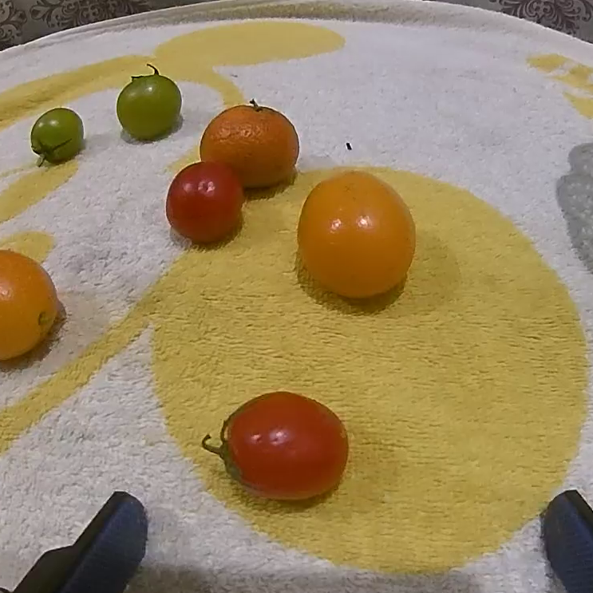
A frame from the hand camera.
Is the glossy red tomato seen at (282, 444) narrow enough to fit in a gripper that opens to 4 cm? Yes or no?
yes

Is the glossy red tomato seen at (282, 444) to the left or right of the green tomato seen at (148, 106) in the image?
right

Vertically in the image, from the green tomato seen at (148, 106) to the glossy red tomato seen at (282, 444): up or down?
down

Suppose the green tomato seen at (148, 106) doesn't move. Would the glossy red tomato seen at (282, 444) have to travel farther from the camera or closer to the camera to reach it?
farther

